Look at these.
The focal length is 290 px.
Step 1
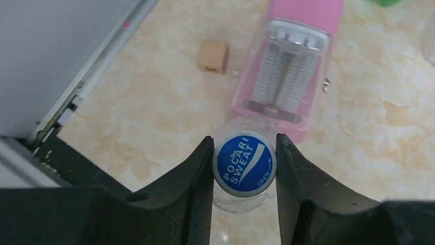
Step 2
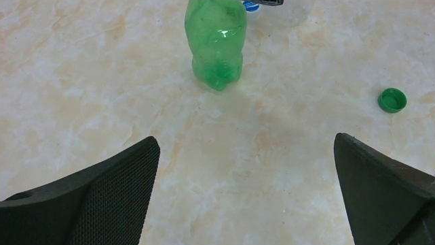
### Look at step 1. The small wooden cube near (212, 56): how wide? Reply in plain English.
For the small wooden cube near (212, 56), the width is 3.3 centimeters.

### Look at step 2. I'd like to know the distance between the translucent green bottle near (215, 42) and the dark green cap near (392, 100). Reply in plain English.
The translucent green bottle near (215, 42) and the dark green cap near (392, 100) sit about 23.2 centimeters from each other.

